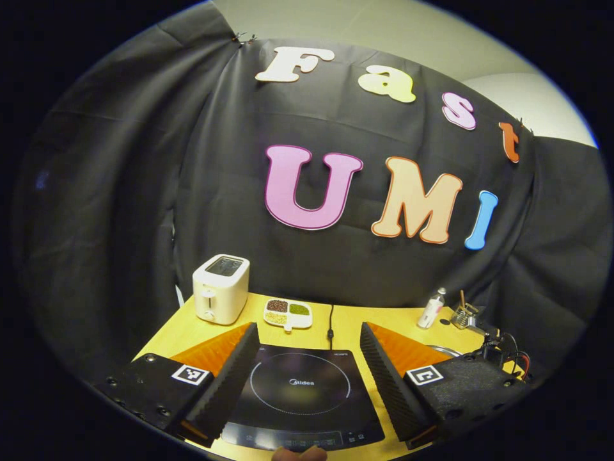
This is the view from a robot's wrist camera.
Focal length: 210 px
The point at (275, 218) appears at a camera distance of 27.6 in.
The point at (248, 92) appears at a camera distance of 23.8 in.
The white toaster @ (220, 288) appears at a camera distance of 18.9 in.
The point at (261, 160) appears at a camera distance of 26.0 in.
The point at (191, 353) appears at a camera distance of 3.3 in.
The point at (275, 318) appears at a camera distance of 22.9 in.
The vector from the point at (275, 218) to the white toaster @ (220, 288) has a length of 13.1 in.
